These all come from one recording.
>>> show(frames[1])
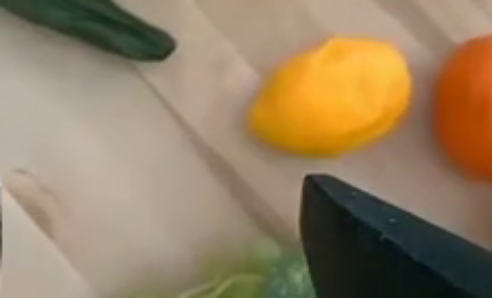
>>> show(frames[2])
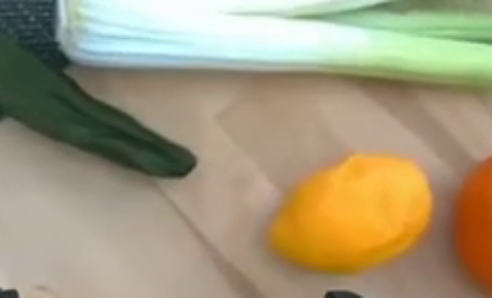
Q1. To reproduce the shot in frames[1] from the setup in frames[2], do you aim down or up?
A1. down

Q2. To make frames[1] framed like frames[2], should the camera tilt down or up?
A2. up

